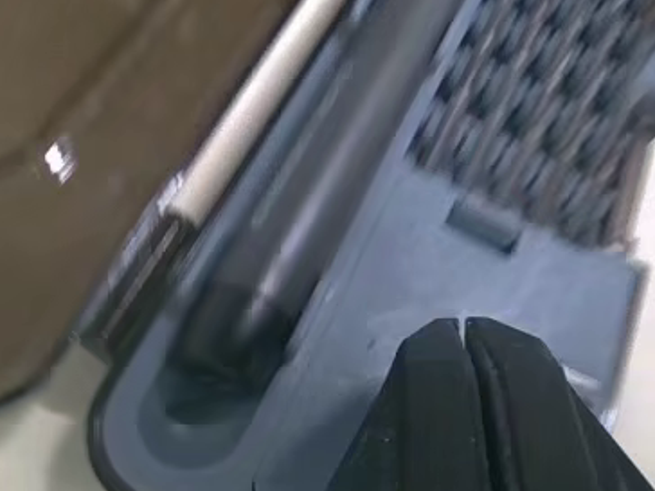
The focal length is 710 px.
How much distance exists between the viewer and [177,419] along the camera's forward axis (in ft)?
0.371

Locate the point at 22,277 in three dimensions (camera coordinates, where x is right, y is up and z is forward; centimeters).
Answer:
(-5.0, -0.5, 12.1)

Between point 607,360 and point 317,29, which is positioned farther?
point 317,29

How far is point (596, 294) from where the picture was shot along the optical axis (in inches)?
5.27

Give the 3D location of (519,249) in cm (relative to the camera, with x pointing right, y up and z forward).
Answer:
(3.7, -0.1, 13.6)

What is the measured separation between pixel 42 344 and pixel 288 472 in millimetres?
45

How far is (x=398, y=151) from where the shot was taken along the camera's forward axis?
143 millimetres

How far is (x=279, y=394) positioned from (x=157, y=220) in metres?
0.040

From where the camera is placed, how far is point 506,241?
13.6 cm

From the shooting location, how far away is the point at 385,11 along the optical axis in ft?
0.530

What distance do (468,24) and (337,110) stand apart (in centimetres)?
4.0

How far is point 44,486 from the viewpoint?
0.116 meters

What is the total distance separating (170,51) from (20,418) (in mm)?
78

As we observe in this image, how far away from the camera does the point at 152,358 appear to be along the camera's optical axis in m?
0.117

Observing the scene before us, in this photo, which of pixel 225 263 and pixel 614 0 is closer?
pixel 225 263

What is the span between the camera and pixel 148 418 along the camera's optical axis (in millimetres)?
113

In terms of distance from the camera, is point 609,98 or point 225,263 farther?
point 609,98

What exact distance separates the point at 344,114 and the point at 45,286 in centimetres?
6.5

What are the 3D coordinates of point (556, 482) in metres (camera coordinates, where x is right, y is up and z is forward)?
(0.020, -0.021, 0.059)

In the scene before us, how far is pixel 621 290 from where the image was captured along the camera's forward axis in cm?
13.5

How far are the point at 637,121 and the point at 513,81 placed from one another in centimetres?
3.1
